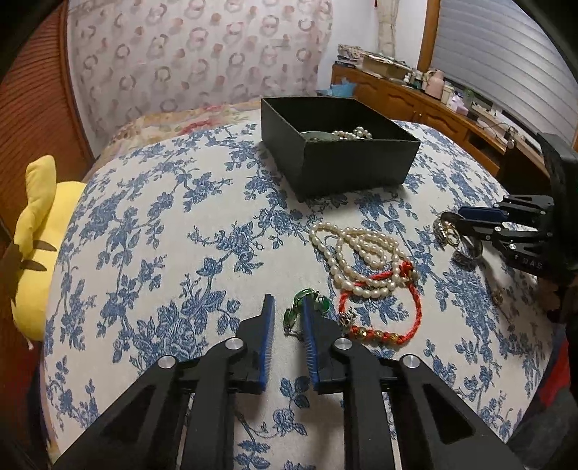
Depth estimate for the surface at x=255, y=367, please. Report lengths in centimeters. Roughly 7.1 centimeters
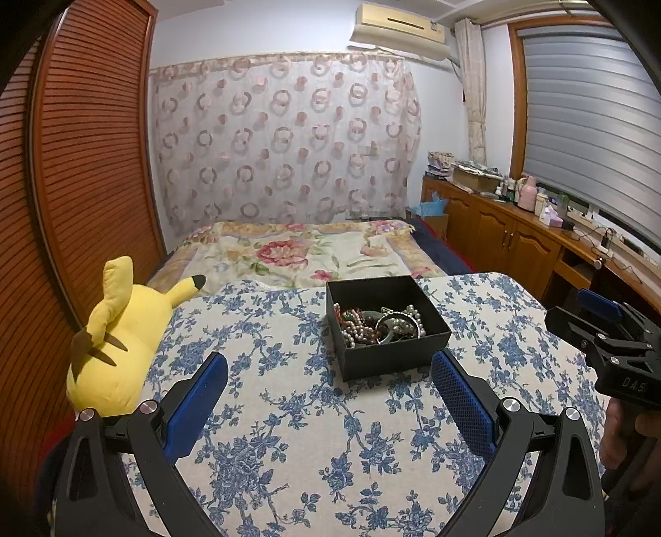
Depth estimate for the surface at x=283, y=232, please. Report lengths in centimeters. Roughly 139.7 centimeters
